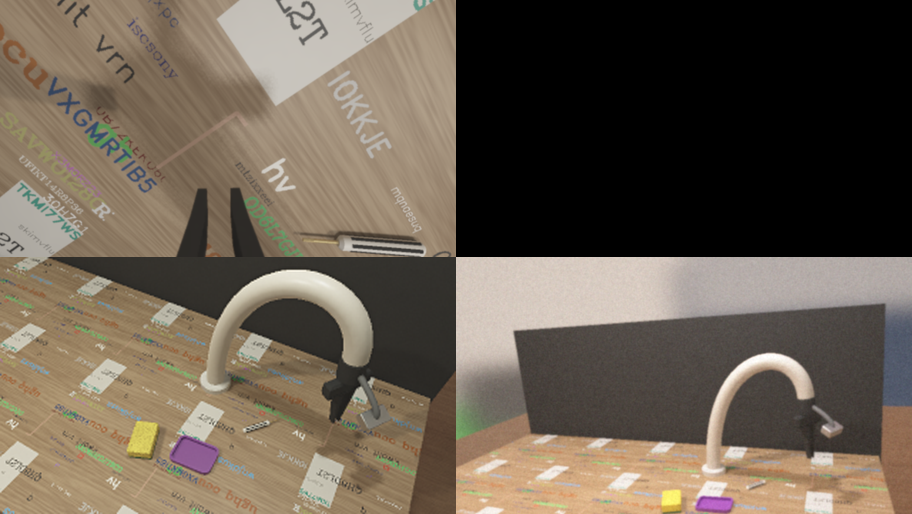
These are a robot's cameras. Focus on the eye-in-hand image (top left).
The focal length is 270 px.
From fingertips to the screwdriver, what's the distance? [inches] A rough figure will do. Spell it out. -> eight inches
